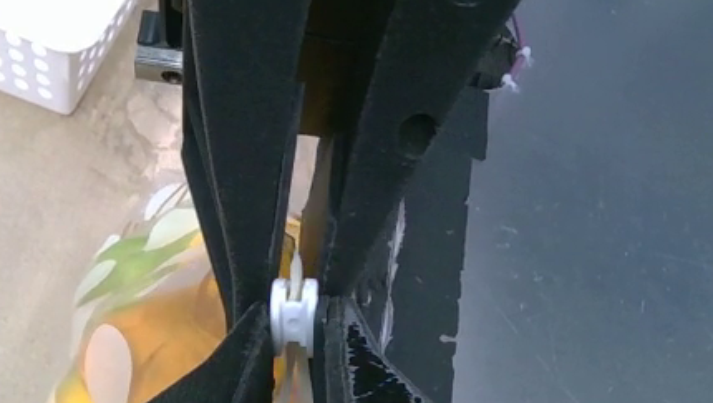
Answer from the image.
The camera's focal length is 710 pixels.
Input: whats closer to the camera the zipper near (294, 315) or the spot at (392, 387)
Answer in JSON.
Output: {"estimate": "spot at (392, 387)"}
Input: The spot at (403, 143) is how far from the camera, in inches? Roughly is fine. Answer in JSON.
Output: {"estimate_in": 5}
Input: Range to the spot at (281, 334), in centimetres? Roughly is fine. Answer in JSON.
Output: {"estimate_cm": 13}
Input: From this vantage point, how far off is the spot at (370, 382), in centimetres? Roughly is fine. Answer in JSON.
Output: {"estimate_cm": 10}
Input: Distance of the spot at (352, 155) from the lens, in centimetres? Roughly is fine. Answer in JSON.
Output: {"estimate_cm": 14}
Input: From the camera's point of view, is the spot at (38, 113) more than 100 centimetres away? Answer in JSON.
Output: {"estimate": false}
